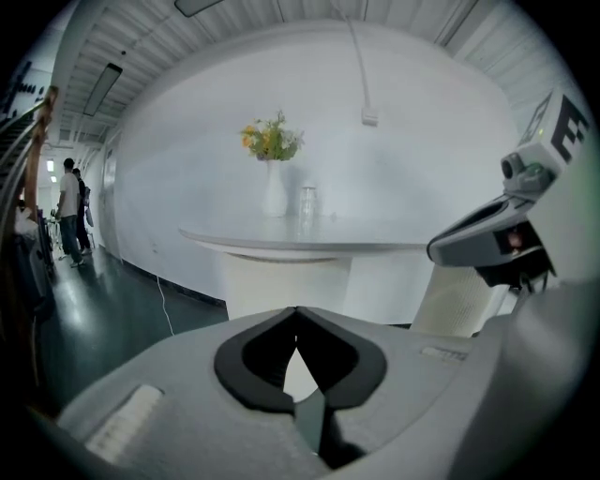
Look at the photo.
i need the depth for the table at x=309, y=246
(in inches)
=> 6.7 inches
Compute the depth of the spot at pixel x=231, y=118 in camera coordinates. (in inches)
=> 28.1 inches
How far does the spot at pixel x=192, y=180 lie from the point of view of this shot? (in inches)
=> 32.9 inches
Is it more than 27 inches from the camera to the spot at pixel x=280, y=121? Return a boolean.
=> false
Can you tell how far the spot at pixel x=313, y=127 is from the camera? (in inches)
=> 26.1 inches
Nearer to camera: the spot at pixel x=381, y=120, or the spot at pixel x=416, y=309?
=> the spot at pixel x=381, y=120
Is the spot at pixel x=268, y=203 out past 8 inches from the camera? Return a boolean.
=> true
